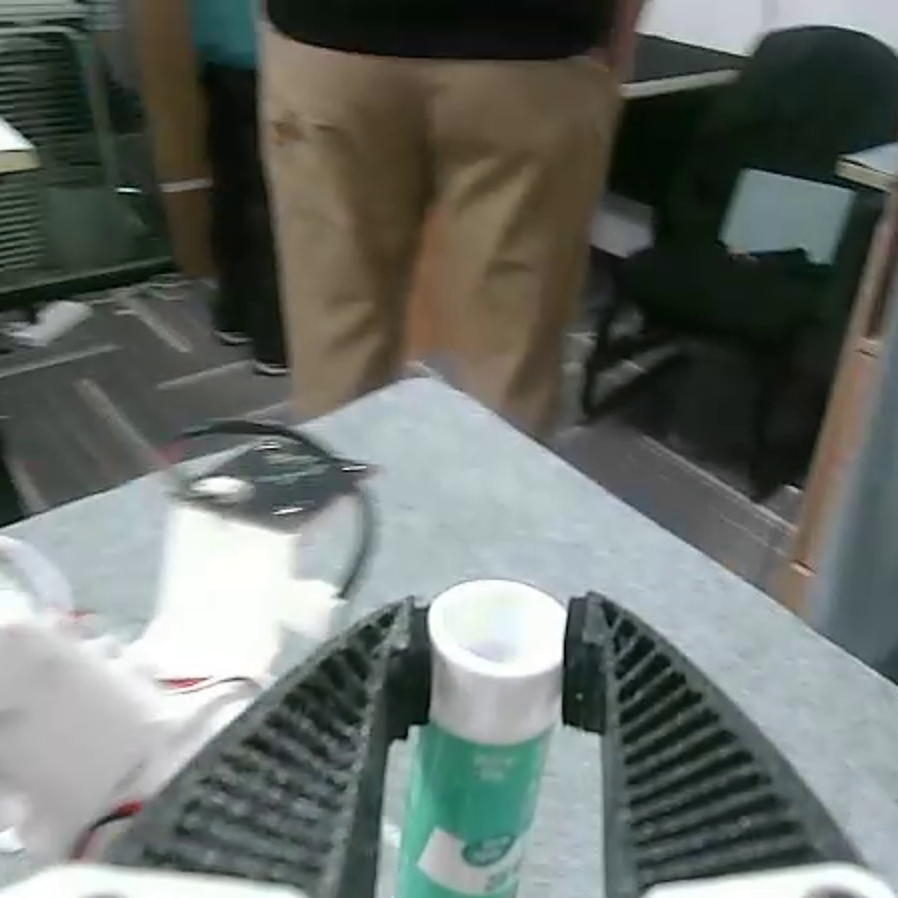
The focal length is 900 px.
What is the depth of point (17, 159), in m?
1.090
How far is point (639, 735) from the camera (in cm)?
10.2
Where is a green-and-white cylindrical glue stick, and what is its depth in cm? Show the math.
Position in the image: (479, 771)
Edge pixels: (411, 763), (540, 780)
Span in pixels = √((540 - 411)² + (780 - 763)²) = 130 px
Actual span ≈ 2.0 cm
Depth = focal length × actual span / span in pixels = 900 × 2.0 / 130 = 13.8 cm
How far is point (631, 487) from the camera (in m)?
1.688
